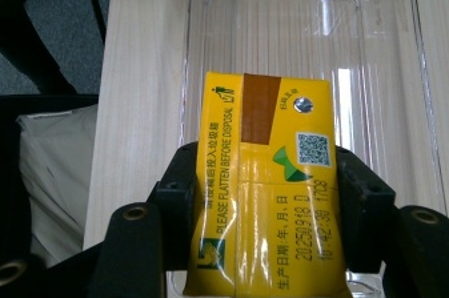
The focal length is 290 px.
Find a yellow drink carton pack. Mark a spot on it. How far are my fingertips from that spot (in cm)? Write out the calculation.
Where the fingertips would meet: at (255, 164), depth: about 11.2 cm
Yellow drink carton pack: at (267, 250), depth: about 7.7 cm
Forward = object depth - fingertip depth = 7.7 - 11.2 = -3.5 cm
Right of the fingertips: about 0.0 cm
Down from the fingertips: about 2.0 cm
Distance = sqrt(forward^2 + right^2 + down^2) = sqrt((-3.5)^2 + 0.0^2 + 2.0^2) = 4.0 cm
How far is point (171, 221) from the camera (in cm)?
7.6
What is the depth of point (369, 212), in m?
0.071
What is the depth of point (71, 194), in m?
0.320
